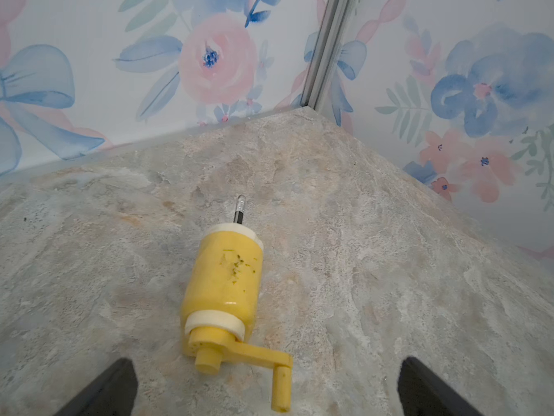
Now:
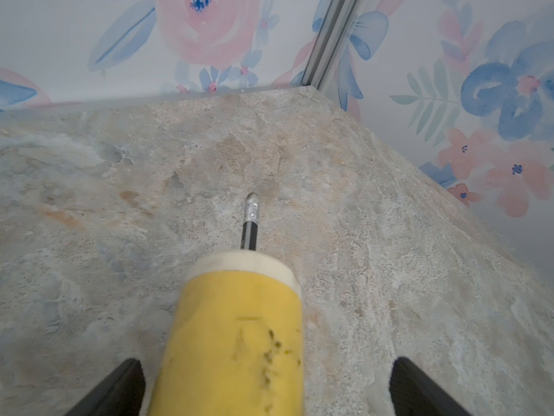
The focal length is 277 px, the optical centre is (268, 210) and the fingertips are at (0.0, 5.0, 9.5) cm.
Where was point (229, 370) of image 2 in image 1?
[217, 268]
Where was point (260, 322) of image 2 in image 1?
[233, 251]
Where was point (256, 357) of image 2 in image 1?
[230, 264]
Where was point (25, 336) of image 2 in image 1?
[118, 283]
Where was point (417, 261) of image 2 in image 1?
[382, 240]
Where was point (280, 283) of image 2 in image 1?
[247, 237]
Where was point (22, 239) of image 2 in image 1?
[109, 233]
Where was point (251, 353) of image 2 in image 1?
[228, 262]
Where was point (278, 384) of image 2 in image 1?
[240, 275]
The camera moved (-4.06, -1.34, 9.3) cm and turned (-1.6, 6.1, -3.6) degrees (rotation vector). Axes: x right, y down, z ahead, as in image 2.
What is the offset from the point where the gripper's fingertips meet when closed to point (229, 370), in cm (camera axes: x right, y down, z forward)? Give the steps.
In image 1: (217, 268)
Lens distortion: small
Without the rotation = (217, 268) rotated by (1.6, -6.1, 3.6) degrees = (183, 257)
Disparity in y = 257 − 370 = -113 px
Pixels from centre = 257 − 210 = 47 px
Depth = (focal length × move down − pixels from centre × move ahead) / disparity = (277 × (-1.34) − 47 × 9.3) / (-113) = (-371.18 − 437.1) / (-113) = -808.28 / (-113) = 7.2 cm
Right of the camera ≈ -1.0 cm
Down from the camera ≈ 3.9 cm
From the fingertips = (right, down, depth) − fingertips = (-1.0, 3.9, 7.2) − (0.0, 5.0, 9.5) = (-1.0, -1.1, -2.3) cm
If I closed now, would that point be between the fingertips? no
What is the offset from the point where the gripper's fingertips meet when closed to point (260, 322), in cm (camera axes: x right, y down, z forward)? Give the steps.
In image 1: (233, 251)
Lens distortion: small
Without the rotation = (233, 251) rotated by (1.6, -6.1, 3.6) degrees = (200, 241)
Disparity in y = 241 − 322 = -81 px
Pixels from centre = 241 − 210 = 31 px
Depth = (focal length × move down − pixels from centre × move ahead) / disparity = (277 × (-1.34) − 31 × 9.3) / (-81) = (-371.18 − 288.3) / (-81) = -659.48 / (-81) = 8.1 cm
Right of the camera ≈ -0.2 cm
Down from the camera ≈ 3.1 cm
From the fingertips = (right, down, depth) − fingertips = (-0.2, 3.1, 8.1) − (0.0, 5.0, 9.5) = (-0.2, -1.9, -1.4) cm
If I closed now, would that point be between the fingertips? no
